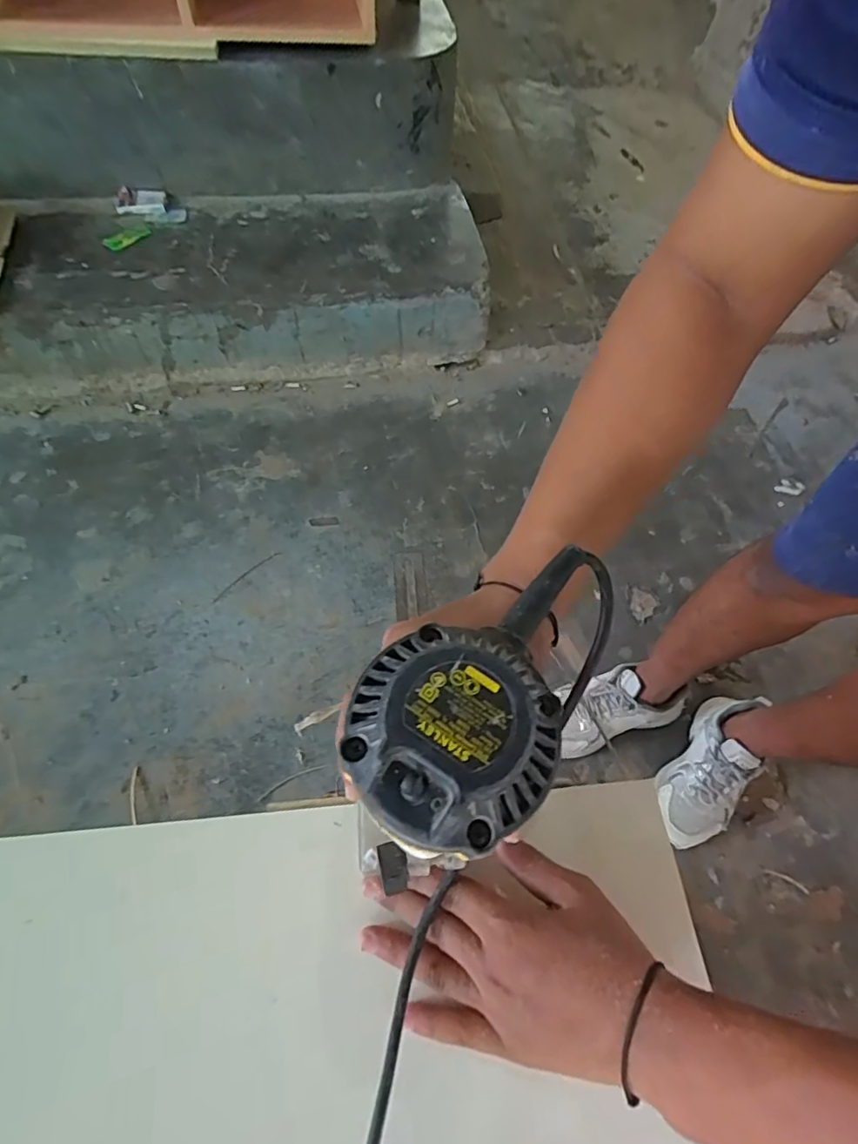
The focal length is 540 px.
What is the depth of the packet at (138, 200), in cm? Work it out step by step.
Edge pixels: (116, 200), (169, 203)
Real size ≈ 11.8 cm
Size in the image = sqrt((169 - 116)^2 + (203 - 200)^2) = 53 px
Distance = focal length * real size / size in the image = 540 * 11.8 / 53 = 120.2 cm
